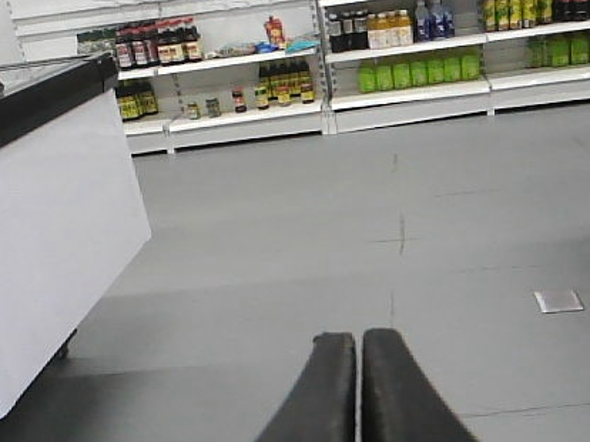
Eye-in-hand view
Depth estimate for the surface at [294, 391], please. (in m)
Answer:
0.1 meters.
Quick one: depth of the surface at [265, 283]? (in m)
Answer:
2.4 meters.
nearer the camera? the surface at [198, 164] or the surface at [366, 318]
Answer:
The surface at [366, 318].
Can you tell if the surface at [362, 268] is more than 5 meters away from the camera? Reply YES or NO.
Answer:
NO.
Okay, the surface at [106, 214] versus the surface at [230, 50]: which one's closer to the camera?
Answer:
The surface at [106, 214].
